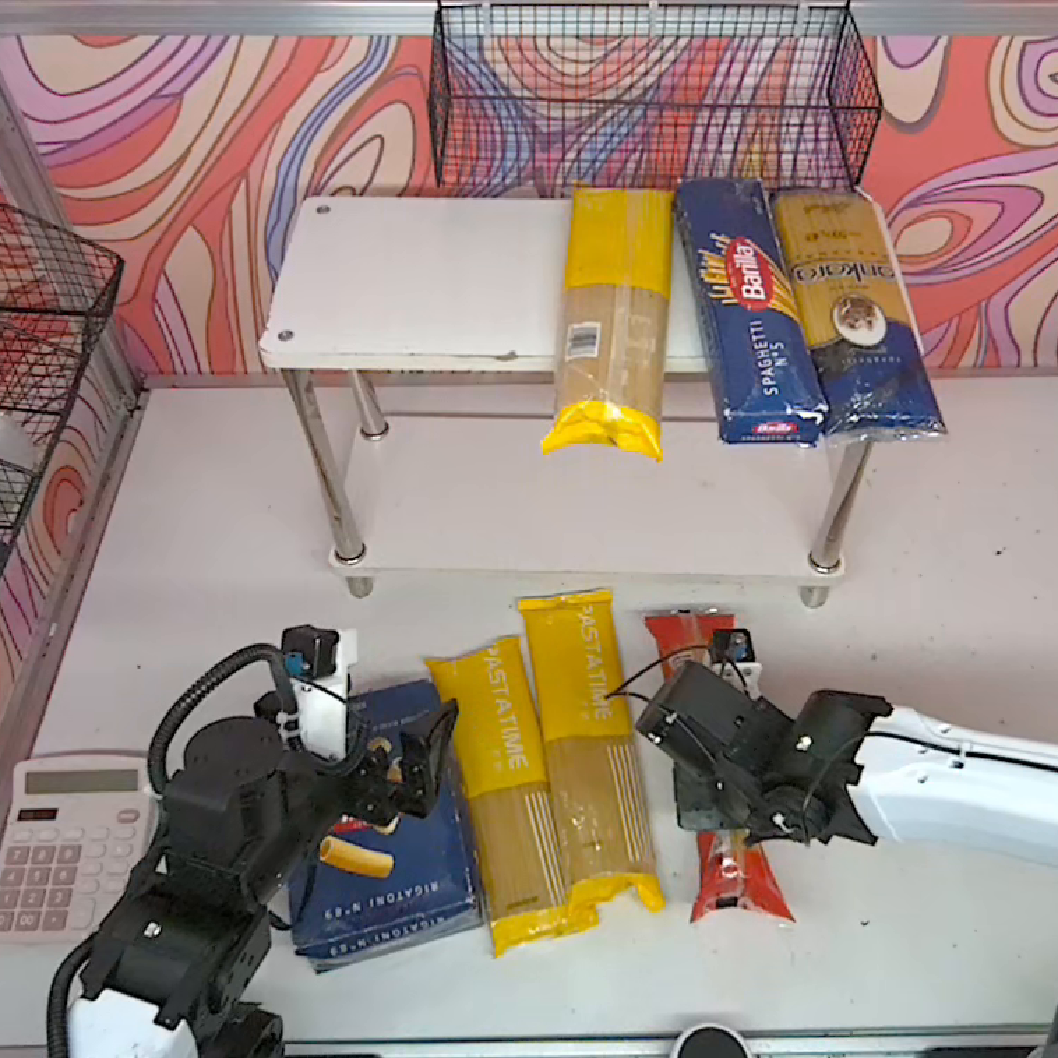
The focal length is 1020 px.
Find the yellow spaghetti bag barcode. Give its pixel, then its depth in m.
(612, 378), 0.709 m
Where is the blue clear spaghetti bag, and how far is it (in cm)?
(875, 384), 70.6 cm
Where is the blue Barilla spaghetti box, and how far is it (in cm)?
(769, 390), 69.0 cm
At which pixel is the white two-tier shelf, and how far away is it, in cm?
(429, 461), 110.8 cm
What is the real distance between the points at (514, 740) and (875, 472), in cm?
52.6
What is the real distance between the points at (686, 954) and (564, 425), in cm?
44.8
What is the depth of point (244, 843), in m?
0.604
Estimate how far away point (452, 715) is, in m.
0.771
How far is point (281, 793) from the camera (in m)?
0.614
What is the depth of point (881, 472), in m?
1.161
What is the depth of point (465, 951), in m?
0.824
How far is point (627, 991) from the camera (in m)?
0.806
